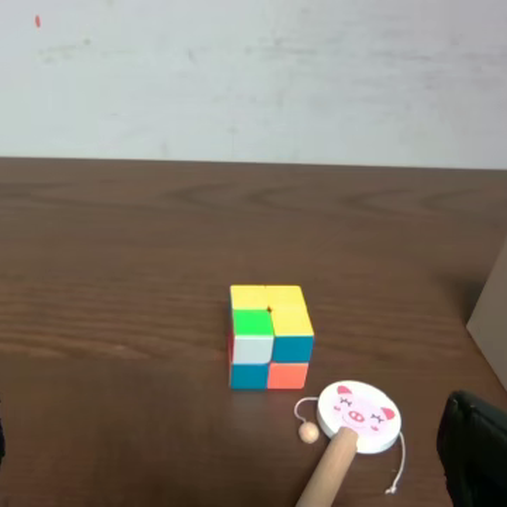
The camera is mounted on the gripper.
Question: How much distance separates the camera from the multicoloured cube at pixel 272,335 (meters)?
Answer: about 0.279 m

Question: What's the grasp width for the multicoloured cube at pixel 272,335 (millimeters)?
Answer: about 51 mm

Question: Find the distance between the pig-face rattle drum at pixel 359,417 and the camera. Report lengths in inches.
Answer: about 10.9 in

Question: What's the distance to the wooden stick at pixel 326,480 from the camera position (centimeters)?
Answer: about 24.2 cm

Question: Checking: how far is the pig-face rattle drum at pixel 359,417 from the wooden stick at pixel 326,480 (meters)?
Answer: about 0.050 m

